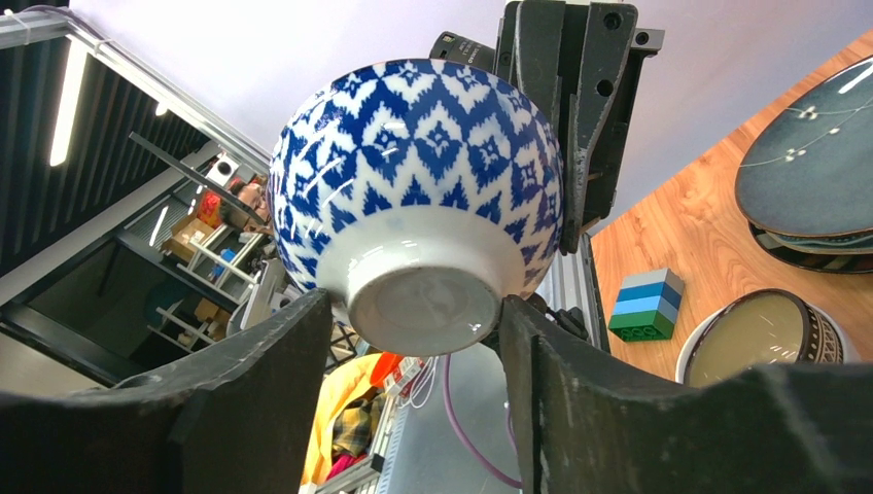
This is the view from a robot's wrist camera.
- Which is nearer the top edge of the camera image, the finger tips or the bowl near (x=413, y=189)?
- The bowl near (x=413, y=189).
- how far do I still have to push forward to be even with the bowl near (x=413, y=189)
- 1.1 centimeters.
